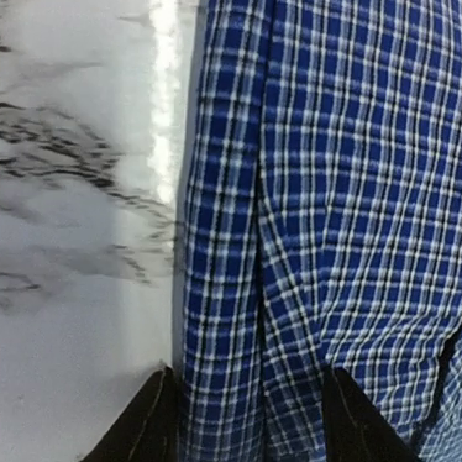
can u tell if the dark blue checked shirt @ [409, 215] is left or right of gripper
right
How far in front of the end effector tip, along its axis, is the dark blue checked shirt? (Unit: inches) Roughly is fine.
1
